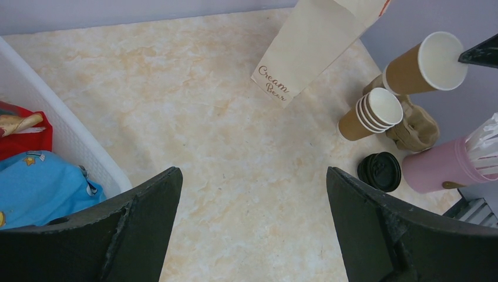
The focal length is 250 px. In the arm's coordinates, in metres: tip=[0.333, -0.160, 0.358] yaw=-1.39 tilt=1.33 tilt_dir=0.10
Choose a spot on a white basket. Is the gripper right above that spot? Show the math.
White basket: at (26, 92)
Where the gripper would land: (192, 233)
Gap right in the picture: about -0.270 m
Gap up in the picture: about 0.179 m
Picture right, in the arm's axes = (cos(yaw), sin(yaw)) = (cos(-1.39), sin(-1.39)) = (0.180, -0.984)
Picture up, in the arm's axes = (-sin(yaw), cos(yaw)) = (0.984, 0.180)
Move = gap right * picture right + gap up * picture up = -0.270 * (0.180, -0.984) + 0.179 * (0.984, 0.180) = (0.128, 0.298) m
New position = tip + move = (0.333, -0.160) + (0.128, 0.298) = (0.461, 0.138) m
Distance to move = sqrt(0.128^2 + 0.298^2) = 0.324 m
Lined up (within 0.02 m)? 0.324 >= 0.02, so no
